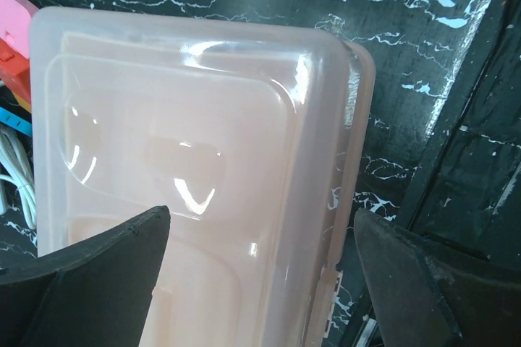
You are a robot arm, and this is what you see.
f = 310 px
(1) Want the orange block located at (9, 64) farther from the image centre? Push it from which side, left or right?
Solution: right
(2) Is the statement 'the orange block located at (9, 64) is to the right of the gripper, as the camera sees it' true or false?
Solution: false
